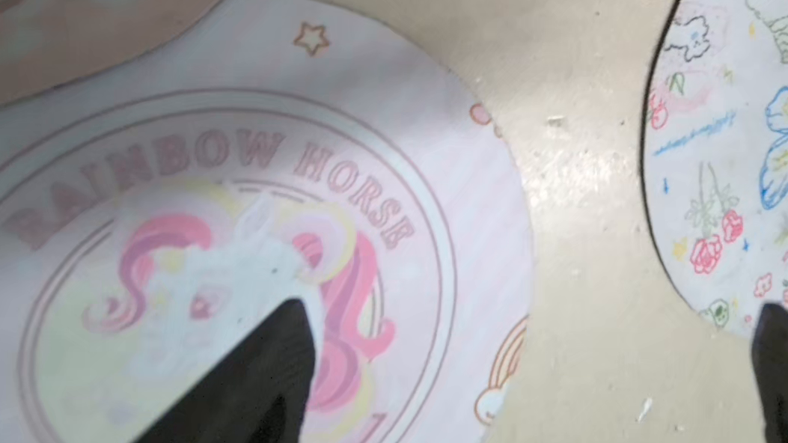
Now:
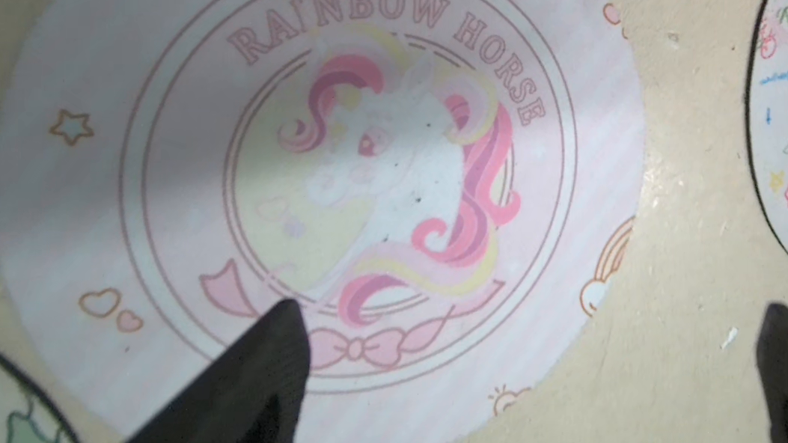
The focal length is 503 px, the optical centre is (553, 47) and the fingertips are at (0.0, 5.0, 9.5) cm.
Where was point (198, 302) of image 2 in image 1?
out of view
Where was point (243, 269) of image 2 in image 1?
out of view
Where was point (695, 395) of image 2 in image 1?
out of view
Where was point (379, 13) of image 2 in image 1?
[196, 163]
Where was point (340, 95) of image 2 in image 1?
[158, 260]
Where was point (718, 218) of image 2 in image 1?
[622, 295]
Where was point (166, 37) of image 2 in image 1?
out of view
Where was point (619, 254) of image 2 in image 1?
[515, 356]
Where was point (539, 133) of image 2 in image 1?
[408, 253]
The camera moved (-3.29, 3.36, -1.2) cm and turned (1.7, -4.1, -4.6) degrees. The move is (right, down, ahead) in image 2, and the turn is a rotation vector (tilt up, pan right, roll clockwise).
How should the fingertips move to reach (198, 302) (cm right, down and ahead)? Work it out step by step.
Match in image 1: out of view, so can't triangulate
Depth by eye ≈ 13.8 cm
Right of the camera ≈ -9.7 cm
Down from the camera ≈ 6.6 cm
From the fingertips = (right, down, depth) − fingertips = (-9.7, 6.6, 13.8) − (0.0, 5.0, 9.5) = (-9.7, 1.6, 4.3) cm
Between the fingers? no
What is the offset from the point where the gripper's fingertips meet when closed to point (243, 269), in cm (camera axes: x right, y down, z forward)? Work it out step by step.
Match in image 1: out of view, so can't triangulate
Depth by eye ≈ 14.1 cm
Right of the camera ≈ -8.7 cm
Down from the camera ≈ 5.8 cm
From the fingertips = (right, down, depth) − fingertips = (-8.7, 5.8, 14.1) − (0.0, 5.0, 9.5) = (-8.7, 0.8, 4.6) cm
Between the fingers? no
